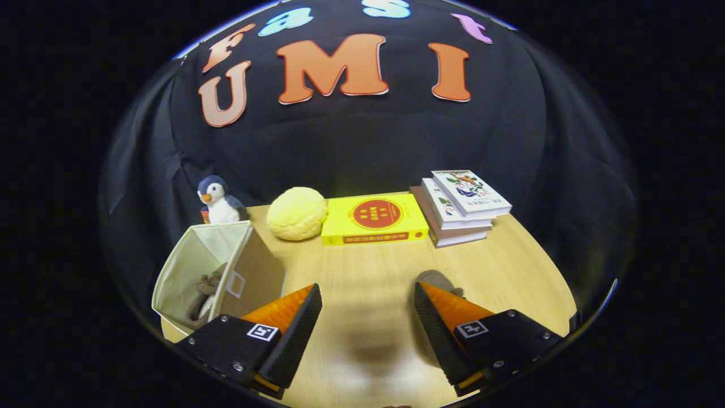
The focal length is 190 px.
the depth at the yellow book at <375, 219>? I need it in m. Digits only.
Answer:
0.468
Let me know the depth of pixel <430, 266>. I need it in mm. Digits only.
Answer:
371
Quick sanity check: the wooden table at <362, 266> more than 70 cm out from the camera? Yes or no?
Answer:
No.
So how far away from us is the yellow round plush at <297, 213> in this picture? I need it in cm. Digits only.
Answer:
40.6
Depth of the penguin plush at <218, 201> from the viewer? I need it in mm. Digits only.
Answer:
430
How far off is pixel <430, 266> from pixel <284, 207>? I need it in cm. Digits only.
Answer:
36.1
